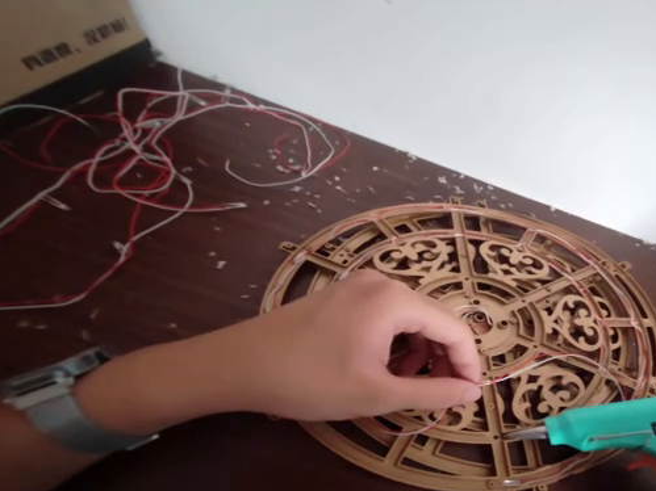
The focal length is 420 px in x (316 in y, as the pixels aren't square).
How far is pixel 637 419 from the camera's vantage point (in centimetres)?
16.9

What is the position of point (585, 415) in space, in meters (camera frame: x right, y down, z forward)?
(0.133, 0.117, 0.182)

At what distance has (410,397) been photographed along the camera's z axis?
0.573 feet

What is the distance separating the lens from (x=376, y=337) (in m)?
0.176

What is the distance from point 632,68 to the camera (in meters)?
0.377

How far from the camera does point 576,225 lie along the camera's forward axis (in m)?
0.342

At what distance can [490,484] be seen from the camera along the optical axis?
18.6cm

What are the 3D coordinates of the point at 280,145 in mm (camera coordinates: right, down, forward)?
(-31, -99, 386)

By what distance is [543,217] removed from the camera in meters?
0.345

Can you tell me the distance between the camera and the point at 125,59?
0.430 m

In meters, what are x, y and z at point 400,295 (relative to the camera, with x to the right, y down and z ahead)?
(0.030, 0.028, 0.182)

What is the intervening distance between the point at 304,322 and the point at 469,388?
0.097m

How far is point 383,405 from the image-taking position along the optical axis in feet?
0.556

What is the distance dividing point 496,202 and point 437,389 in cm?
23.8
